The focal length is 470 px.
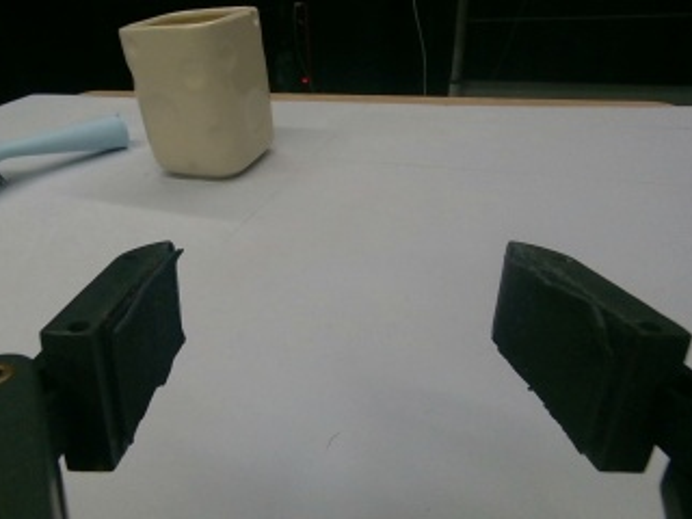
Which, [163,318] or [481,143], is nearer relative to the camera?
[163,318]

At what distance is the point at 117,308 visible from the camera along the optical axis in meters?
0.070

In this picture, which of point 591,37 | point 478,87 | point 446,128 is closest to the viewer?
point 446,128

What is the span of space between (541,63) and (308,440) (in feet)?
5.705

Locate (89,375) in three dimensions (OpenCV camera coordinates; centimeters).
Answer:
(-3.6, 1.6, 6.3)

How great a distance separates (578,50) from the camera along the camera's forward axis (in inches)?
61.15

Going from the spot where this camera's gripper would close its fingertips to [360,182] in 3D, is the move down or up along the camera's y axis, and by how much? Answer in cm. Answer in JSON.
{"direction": "up", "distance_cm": 6.0}

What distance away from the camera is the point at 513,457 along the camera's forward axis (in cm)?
15.6

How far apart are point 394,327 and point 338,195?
0.436 feet

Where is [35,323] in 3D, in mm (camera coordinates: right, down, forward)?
(-153, 32, 217)

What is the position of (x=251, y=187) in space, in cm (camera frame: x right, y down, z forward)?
(-6.8, -5.2, 33.5)

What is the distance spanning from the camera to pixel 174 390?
181 millimetres

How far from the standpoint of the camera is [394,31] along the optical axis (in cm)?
164.7

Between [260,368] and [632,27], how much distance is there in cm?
172.1

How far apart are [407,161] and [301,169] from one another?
0.080 meters

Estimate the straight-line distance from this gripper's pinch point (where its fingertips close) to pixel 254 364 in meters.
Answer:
0.094

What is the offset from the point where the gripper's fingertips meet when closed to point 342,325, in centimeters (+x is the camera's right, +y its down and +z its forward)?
(0.1, 2.3, 9.7)

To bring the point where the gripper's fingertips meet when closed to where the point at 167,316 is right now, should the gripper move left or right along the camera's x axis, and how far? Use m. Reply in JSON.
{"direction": "left", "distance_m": 0.032}

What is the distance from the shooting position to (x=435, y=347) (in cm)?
19.8

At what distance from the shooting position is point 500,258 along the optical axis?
9.76 inches

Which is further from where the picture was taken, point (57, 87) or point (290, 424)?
point (57, 87)

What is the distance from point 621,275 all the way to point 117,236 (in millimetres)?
278

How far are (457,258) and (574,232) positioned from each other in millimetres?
69

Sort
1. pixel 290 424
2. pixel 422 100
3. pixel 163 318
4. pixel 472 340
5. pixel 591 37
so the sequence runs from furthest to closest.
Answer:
pixel 591 37 → pixel 422 100 → pixel 472 340 → pixel 290 424 → pixel 163 318

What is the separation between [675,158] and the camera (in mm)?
337

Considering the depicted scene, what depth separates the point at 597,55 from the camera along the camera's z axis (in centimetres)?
154.0
